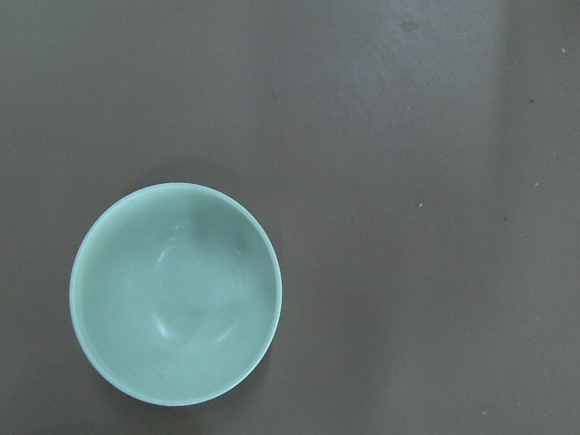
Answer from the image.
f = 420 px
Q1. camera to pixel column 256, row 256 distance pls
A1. 27.4 cm.

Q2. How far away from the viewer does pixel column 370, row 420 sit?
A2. 29.3 cm.

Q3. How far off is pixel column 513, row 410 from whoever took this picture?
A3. 28.4 cm.

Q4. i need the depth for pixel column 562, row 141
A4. 29.5 cm.

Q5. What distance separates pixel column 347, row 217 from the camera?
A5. 30.6 cm.

